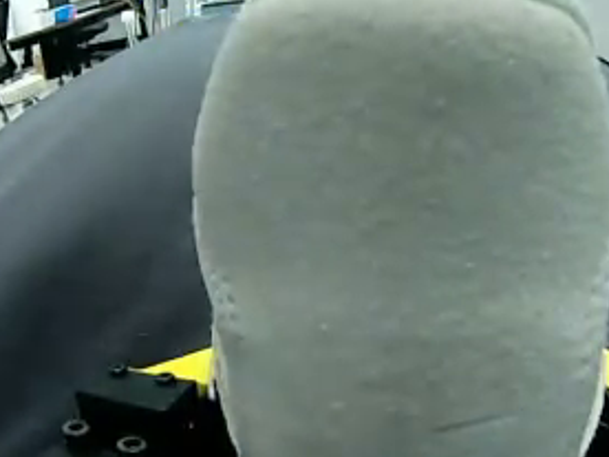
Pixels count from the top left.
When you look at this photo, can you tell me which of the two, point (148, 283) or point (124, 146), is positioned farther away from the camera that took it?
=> point (124, 146)
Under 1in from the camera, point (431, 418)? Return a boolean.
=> false
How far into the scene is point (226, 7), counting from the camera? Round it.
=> 45in
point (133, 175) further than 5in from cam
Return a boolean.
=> true
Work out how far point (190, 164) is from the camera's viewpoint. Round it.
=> 11in
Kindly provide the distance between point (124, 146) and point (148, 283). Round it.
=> 7in
